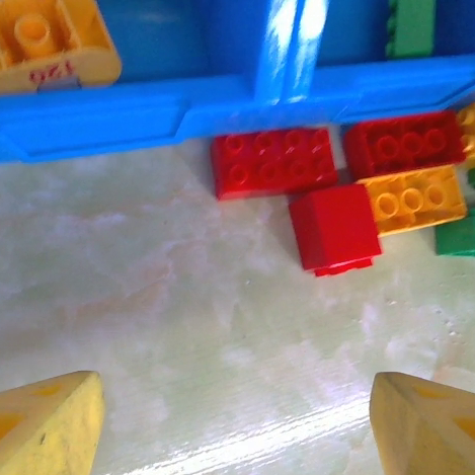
how much sideways and how much vertical for the gripper to target the blue tray at (x=61, y=126)
Use cm.
7.0 centimetres left, 3.6 centimetres up
i need the depth for the blue tray at (x=61, y=126)
Use cm.
15.7 centimetres
